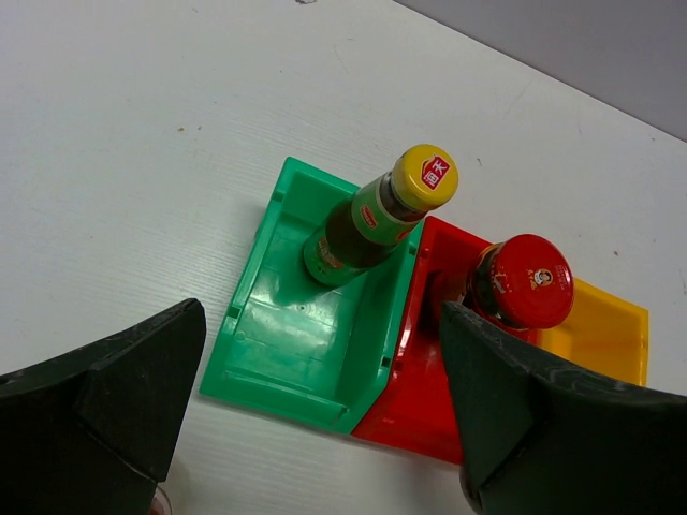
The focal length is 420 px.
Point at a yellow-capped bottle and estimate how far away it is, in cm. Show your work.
Pixel: (363, 230)
Opposite edges: (358, 191), (403, 239)
Span in the image = sqrt((403 - 358)^2 + (239 - 191)^2) = 66 px
True span ≈ 4.0 cm
Distance = focal length * true span / span in the image = 420 * 4.0 / 66 = 25.5 cm
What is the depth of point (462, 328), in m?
0.121
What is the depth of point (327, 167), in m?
0.415
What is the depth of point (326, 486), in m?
0.340
